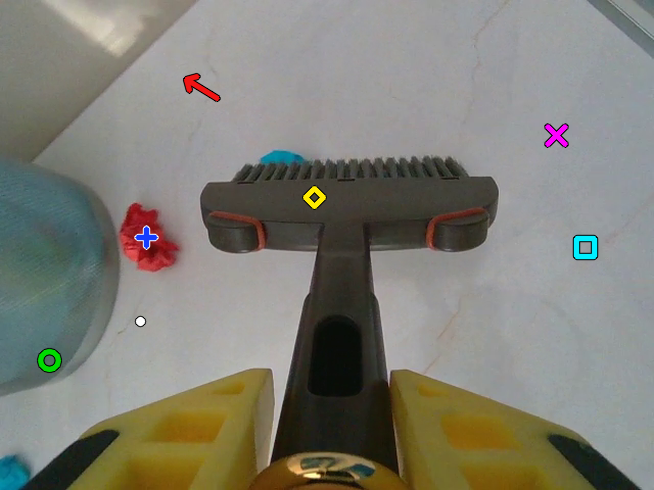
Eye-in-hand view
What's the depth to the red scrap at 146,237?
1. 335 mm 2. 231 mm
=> 1
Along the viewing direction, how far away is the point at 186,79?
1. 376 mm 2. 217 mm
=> 1
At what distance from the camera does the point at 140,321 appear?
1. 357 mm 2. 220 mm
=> 1
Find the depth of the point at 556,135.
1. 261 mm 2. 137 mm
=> 1
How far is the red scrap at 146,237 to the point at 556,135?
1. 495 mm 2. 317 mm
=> 2
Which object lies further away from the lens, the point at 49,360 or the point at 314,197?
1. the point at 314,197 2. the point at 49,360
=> 2
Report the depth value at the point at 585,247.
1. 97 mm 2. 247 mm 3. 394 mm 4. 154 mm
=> 2
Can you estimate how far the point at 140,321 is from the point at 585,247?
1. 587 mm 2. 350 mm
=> 2
